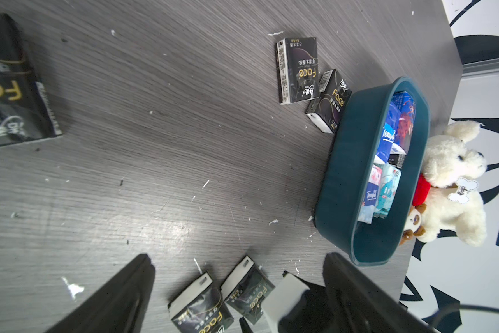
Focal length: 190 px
Looking at the picture, is the black packet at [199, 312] down or up from the box at [296, 50]? Just say which.
Answer: Down
In the photo, does the box at [296, 50] need to be moved right or left to come in line with the stationary gripper?
Answer: Left
Determine whether the gripper lies to the right or left of the black packet in image coordinates.
Answer: Right
